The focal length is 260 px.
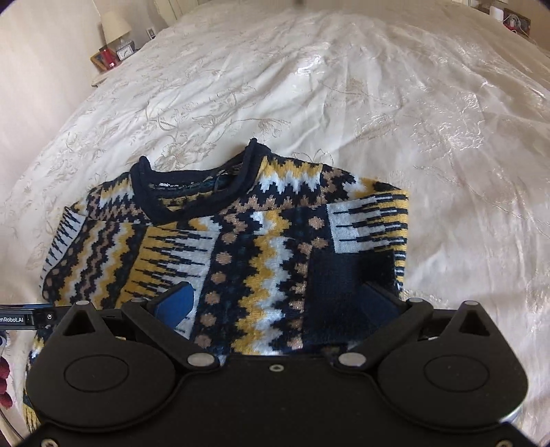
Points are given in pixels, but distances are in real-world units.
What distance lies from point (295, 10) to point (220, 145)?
2.563 ft

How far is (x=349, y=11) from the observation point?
0.609 meters

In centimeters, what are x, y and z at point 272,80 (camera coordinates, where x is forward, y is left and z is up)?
(36.8, 0.9, 23.4)

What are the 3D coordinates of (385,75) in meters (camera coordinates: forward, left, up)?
(0.332, -0.171, 0.240)

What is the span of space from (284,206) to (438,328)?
174 millimetres

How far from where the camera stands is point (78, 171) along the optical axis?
1.198ft

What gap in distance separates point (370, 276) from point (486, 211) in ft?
0.413

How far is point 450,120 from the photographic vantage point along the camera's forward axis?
24.0cm

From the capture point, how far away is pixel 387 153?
0.767ft

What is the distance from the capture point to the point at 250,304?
0.179 metres

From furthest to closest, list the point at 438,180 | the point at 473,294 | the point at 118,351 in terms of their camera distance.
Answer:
the point at 438,180 → the point at 473,294 → the point at 118,351

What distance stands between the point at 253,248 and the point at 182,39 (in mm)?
960

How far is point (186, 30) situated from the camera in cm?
80.4

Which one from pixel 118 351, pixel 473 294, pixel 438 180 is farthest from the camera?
pixel 438 180

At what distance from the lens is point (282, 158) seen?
0.835ft

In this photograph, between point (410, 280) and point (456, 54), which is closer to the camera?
point (410, 280)

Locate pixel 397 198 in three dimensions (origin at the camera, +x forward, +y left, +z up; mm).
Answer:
(189, -95, 22)

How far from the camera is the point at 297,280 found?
184 millimetres

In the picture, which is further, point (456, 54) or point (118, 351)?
point (456, 54)

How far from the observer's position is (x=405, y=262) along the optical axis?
0.180m

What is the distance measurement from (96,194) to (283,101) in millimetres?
297

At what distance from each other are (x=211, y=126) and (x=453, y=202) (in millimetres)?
302

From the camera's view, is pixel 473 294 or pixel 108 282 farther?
pixel 108 282
